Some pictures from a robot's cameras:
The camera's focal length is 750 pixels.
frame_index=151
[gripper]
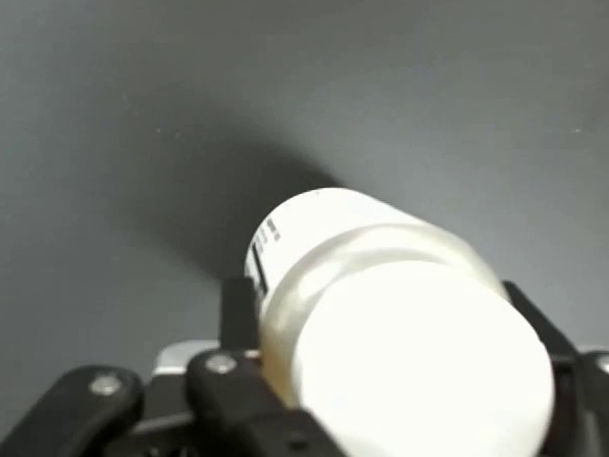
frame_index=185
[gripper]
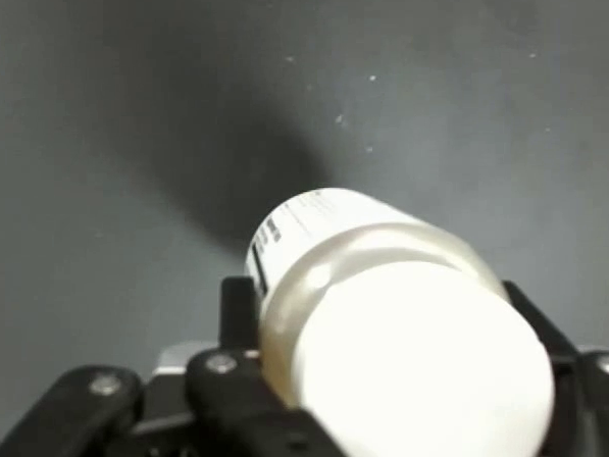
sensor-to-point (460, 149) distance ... 28 cm
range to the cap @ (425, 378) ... 13 cm
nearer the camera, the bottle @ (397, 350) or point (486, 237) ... the bottle @ (397, 350)
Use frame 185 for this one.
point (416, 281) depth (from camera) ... 14 cm
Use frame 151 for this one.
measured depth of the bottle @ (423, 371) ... 13 cm
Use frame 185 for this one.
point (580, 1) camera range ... 27 cm
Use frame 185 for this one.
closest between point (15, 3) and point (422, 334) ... point (422, 334)
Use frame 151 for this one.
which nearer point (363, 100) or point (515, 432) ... point (515, 432)
